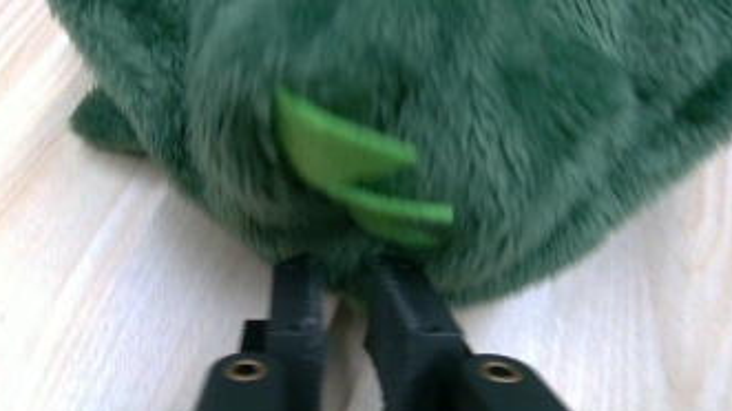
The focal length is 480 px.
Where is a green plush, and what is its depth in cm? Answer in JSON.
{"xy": [447, 133], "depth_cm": 9.2}
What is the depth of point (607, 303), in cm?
13.1
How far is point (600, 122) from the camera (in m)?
0.093
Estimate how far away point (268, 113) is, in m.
0.078
